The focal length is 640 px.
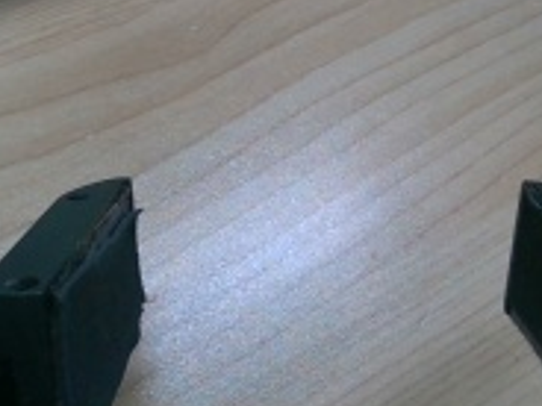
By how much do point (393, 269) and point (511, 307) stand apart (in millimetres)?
36

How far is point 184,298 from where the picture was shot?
0.416ft

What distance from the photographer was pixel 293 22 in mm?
166

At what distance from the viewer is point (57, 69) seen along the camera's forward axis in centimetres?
14.8

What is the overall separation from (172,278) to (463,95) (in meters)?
0.088

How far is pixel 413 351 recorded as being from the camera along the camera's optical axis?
0.421 feet

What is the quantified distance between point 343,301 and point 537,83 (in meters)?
0.085

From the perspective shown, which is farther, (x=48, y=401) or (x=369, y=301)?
(x=369, y=301)

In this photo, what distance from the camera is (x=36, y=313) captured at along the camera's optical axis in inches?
2.75

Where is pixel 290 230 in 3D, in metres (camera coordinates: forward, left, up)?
(0.137, -0.004, -0.006)

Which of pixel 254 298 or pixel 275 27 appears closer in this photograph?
pixel 254 298

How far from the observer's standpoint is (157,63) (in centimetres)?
15.3

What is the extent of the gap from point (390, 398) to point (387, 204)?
44mm

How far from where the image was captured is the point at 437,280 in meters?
0.137

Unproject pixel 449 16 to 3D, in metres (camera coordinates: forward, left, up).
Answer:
(0.176, -0.049, 0.051)

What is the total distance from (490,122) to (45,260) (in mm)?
120

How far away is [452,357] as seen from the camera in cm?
12.9

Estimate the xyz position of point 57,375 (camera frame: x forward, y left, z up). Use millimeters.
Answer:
(72, 24, -19)

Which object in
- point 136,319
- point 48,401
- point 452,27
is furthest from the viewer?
point 452,27

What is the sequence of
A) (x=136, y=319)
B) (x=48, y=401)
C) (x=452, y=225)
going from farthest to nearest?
(x=452, y=225) > (x=136, y=319) > (x=48, y=401)

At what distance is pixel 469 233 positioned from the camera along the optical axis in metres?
0.144

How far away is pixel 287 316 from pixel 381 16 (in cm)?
8.8

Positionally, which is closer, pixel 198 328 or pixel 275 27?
pixel 198 328
